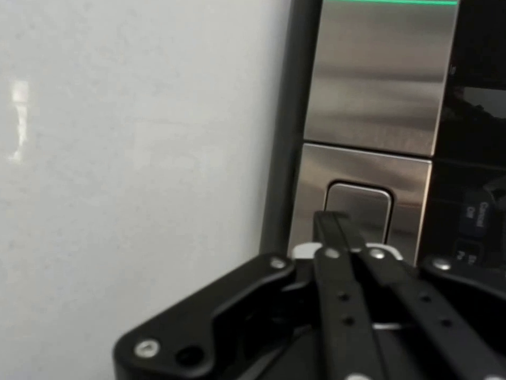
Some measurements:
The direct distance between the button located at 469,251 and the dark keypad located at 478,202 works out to 2.3 centimeters.
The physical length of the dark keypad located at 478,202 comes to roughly 2.1 centimeters.
